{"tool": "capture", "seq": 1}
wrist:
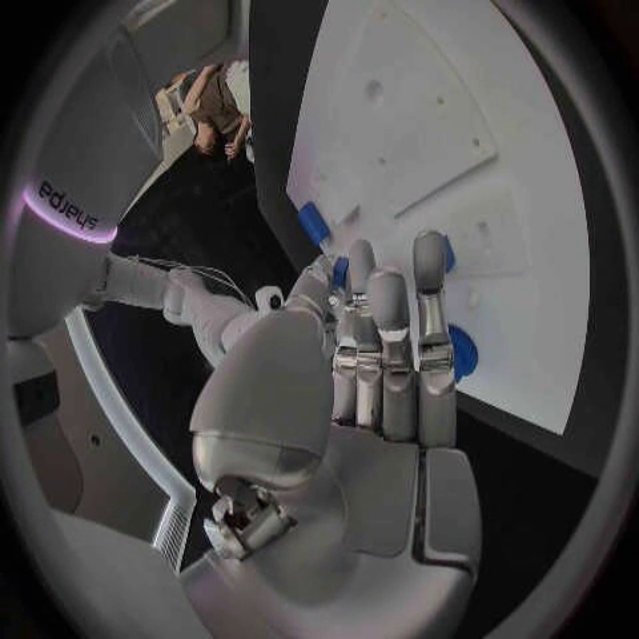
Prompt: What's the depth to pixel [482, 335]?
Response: 13.7 centimeters

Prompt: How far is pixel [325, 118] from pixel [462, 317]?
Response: 22.1 centimeters

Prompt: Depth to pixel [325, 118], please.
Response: 14.7 centimeters

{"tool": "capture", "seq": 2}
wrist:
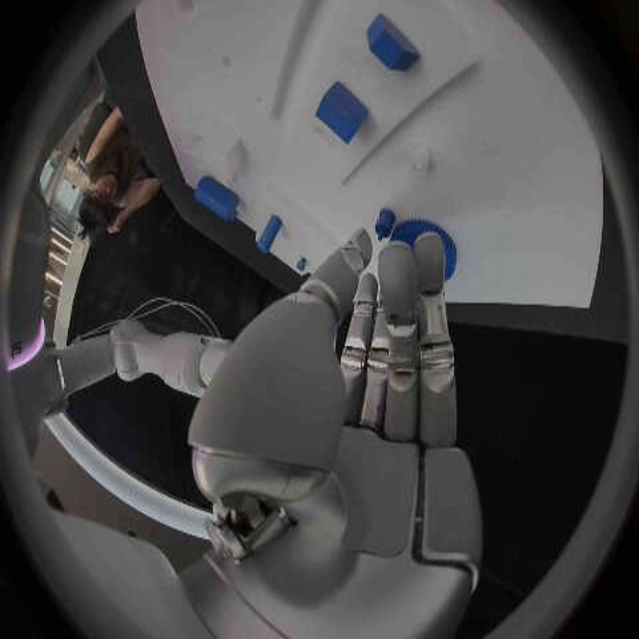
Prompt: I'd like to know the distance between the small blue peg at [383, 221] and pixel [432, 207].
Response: 3.7 centimeters

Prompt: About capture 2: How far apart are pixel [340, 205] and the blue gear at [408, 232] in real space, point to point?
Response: 6.2 centimeters

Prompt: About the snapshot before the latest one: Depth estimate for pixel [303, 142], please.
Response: 19.9 centimeters

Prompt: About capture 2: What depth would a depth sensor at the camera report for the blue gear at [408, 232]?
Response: 12.3 centimeters

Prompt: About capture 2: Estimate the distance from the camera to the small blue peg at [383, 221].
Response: 12.4 centimeters

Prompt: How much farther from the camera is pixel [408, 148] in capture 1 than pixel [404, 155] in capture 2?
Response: 2.3 centimeters

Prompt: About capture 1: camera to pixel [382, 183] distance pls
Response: 14.8 centimeters

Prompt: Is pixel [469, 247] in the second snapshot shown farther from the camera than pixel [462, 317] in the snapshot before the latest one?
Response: no

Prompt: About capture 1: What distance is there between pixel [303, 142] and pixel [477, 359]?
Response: 30.1 centimeters

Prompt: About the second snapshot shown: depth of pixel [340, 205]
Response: 14.8 centimeters

